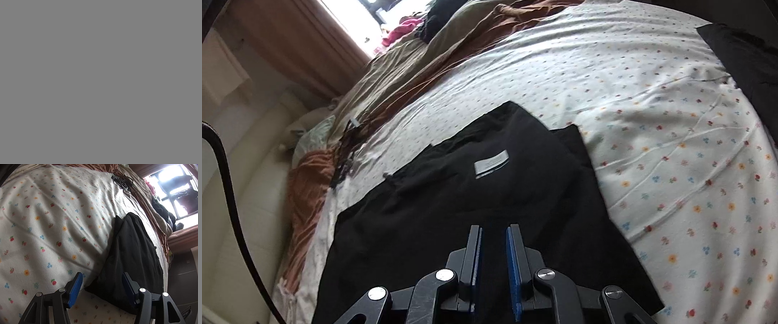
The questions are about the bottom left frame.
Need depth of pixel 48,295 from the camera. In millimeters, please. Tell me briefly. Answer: The z-distance from the camera to pixel 48,295 is 61 mm.
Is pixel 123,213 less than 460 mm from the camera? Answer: yes
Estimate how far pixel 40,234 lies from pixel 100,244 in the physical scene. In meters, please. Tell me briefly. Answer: distance from pixel 100,244 to pixel 40,234 is roughly 0.102 m
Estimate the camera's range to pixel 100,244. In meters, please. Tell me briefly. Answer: The camera is separated from pixel 100,244 by 0.152 m.
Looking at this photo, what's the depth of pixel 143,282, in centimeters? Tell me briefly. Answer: The depth of pixel 143,282 is 16.6 cm.
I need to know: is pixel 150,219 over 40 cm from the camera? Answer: yes
